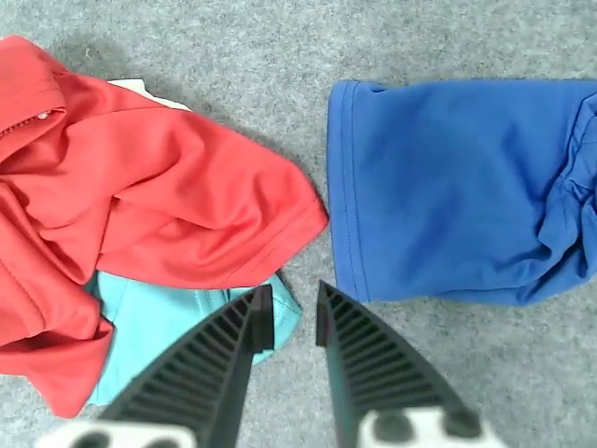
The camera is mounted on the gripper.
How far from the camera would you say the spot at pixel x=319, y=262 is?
11.2 inches
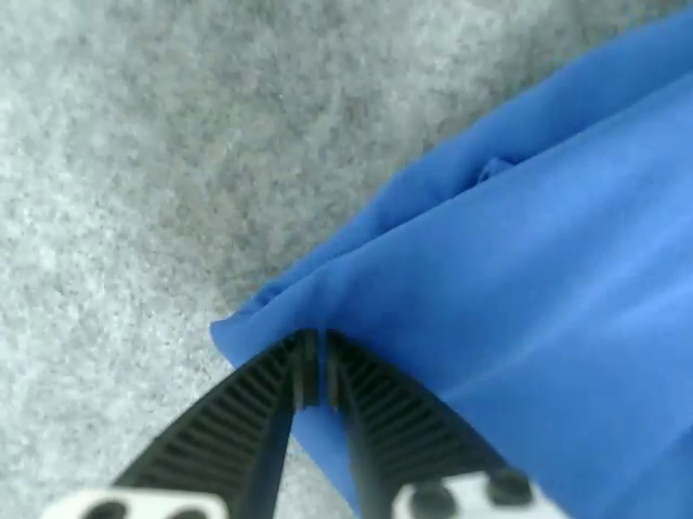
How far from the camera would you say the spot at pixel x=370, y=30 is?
4.4 inches
